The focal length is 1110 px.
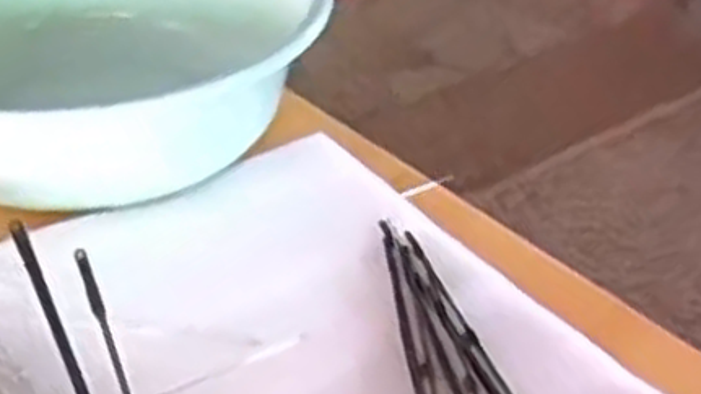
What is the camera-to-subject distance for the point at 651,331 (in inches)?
22.90

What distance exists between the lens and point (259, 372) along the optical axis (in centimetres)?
53.7

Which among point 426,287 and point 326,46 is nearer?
point 426,287

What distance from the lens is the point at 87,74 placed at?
81.2cm

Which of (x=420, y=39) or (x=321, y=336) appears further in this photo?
(x=420, y=39)

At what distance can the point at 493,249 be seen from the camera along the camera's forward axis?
0.625 meters

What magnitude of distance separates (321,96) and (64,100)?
1756mm

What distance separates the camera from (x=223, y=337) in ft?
1.820

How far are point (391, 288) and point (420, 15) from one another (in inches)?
77.58

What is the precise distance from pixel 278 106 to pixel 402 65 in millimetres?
1857

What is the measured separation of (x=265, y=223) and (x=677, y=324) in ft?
4.052

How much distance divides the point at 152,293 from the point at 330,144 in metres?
0.173

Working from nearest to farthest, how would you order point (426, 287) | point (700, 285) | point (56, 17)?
point (426, 287) → point (56, 17) → point (700, 285)

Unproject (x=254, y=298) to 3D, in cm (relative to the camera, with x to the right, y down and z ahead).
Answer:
(-5.0, 5.3, 57.7)

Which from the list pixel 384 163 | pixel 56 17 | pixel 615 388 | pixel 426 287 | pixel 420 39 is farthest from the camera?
pixel 420 39

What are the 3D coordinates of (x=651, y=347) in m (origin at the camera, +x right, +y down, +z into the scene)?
(0.157, 0.079, 0.578)

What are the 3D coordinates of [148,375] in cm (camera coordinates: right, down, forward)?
(-9.6, 8.5, 52.8)

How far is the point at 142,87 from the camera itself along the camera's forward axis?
2.669ft

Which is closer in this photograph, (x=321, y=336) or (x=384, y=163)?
(x=321, y=336)

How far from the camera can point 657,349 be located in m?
0.576

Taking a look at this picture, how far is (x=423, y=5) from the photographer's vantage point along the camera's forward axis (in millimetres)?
2490

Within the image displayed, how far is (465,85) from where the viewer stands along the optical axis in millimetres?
2515
